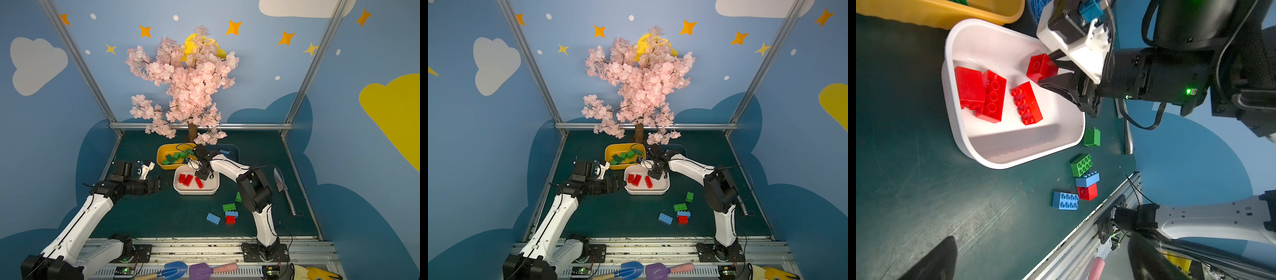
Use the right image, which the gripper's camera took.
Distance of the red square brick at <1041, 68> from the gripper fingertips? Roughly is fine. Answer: 9in
